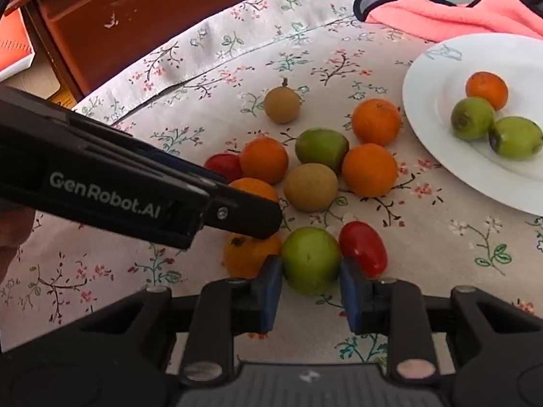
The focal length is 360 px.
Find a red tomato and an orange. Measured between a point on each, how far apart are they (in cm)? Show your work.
Red tomato: pixel (360, 241), depth ≈ 17.2 cm
Orange: pixel (368, 169), depth ≈ 19.7 cm
Gap in the image plane ≈ 3.7 cm
Depth gap = 19.7 - 17.2 = 2.5 cm
Total distance = sqrt(gap in the image plane^2 + depth gap^2) = sqrt(3.7^2 + 2.5^2) = 4.5 cm
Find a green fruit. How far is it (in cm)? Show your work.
Pixel: (309, 252)
Edge pixels: (311, 227), (311, 295)
Span in pixels = 295 - 227 = 68 px
Actual span ≈ 2.8 cm
Depth = focal length * actual span / span in pixels = 360 * 2.8 / 68 = 14.8 cm
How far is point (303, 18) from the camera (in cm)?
37.7
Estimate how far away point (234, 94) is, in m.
0.30
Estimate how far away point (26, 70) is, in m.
0.34
